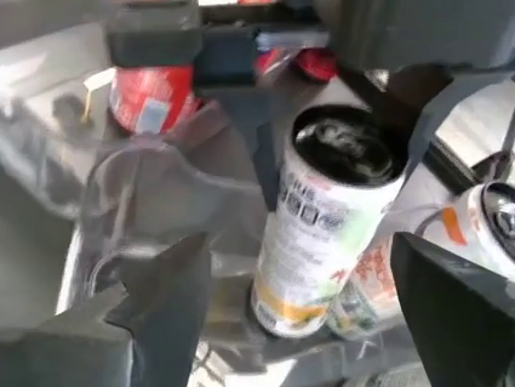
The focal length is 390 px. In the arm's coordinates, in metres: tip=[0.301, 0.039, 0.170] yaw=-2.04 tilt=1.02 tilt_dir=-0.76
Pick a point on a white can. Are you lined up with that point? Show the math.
White can: at (330, 216)
Spot straight below the gripper: (158, 357)
Gap right in the image ~ 0.039 m
Gap up in the image ~ 0.039 m
Image right, in the arm's axes = (cos(yaw), sin(yaw)) = (cos(-2.04), sin(-2.04)) = (-0.452, -0.892)
Image up, in the arm's axes = (-sin(yaw), cos(yaw)) = (0.892, -0.452)
Move = gap right * image right + gap up * image up = 0.039 * (-0.452, -0.892) + 0.039 * (0.892, -0.452) = (0.017, -0.052) m
New position = tip + move = (0.301, 0.039) + (0.017, -0.052) = (0.318, -0.013) m
Distance to move = sqrt(0.017**2 + (-0.052)**2) = 0.055 m
Lined up (within 0.02 m)? 0.055 >= 0.02, so no
